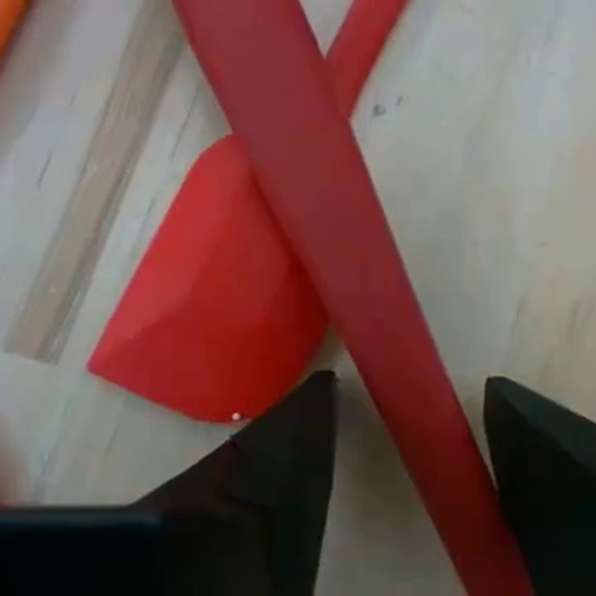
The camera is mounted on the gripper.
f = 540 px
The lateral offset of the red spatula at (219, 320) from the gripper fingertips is four centimetres left.
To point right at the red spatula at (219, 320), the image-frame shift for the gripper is up.
